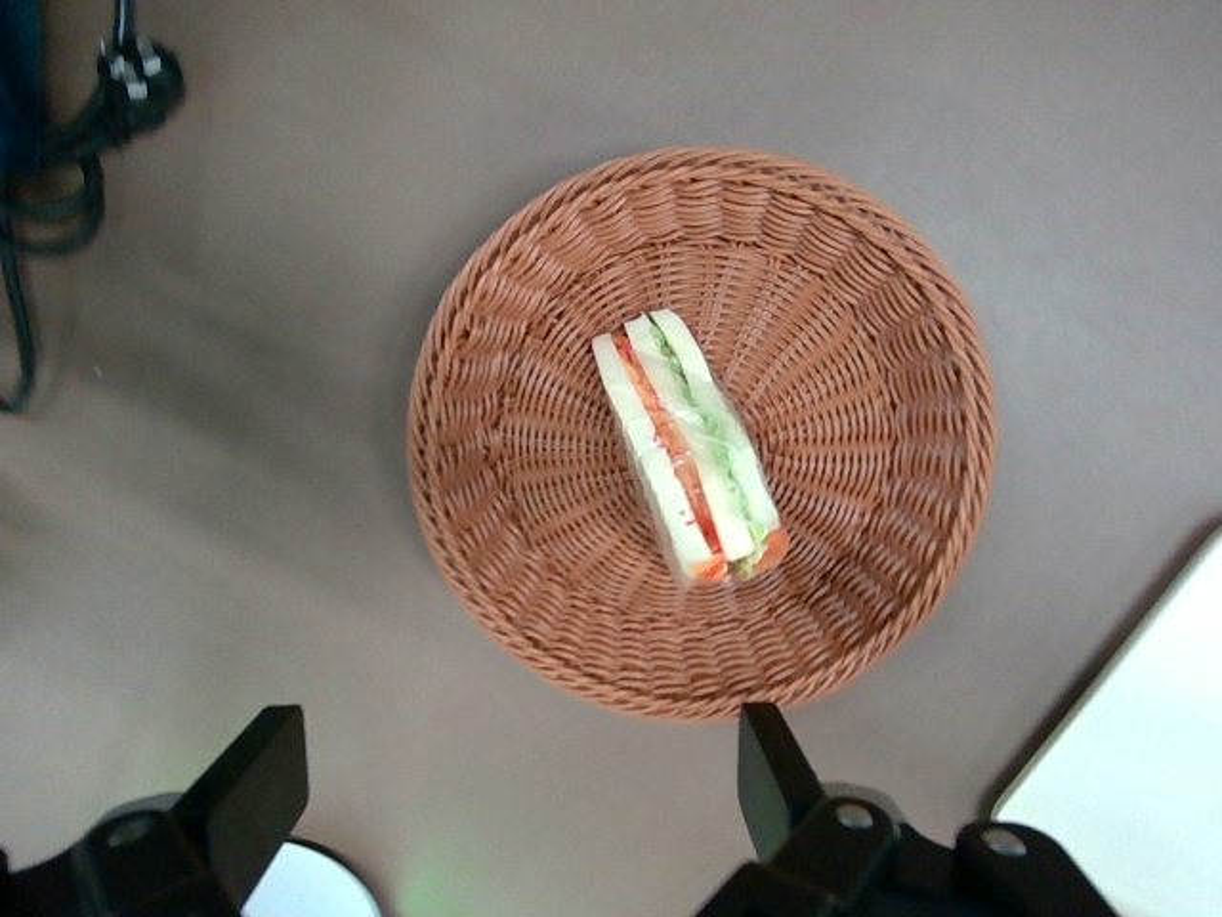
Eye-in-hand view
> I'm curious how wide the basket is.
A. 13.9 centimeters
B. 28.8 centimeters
B
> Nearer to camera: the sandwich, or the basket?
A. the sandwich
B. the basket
A
